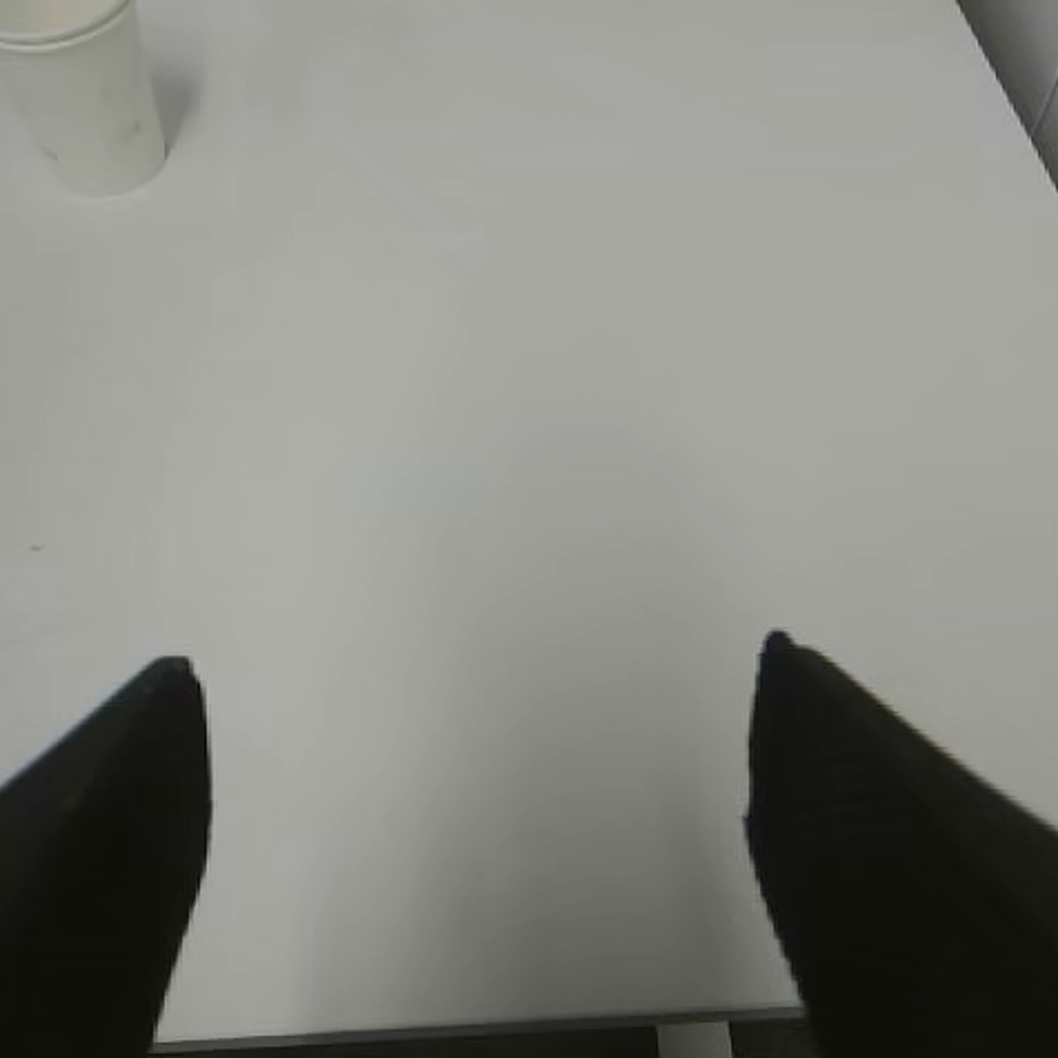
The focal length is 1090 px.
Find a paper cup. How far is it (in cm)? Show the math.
Pixel: (72, 90)
Edges: (14, 103), (150, 71)
Span in pixels = √((150 - 14)² + (103 - 71)²) = 140 px
True span ≈ 5.9 cm
Distance = focal length × true span / span in pixels = 1090 × 5.9 / 140 = 45.9 cm
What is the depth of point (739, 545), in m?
0.392
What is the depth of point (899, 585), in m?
0.381
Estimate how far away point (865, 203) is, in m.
0.494
